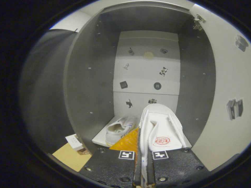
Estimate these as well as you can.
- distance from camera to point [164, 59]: 34.4 cm
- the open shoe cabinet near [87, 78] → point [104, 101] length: 14.8 cm
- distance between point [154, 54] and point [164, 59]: 5.8 cm
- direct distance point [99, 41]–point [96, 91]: 22.1 cm
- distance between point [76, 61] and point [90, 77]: 8.5 cm
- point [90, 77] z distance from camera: 25.8 cm
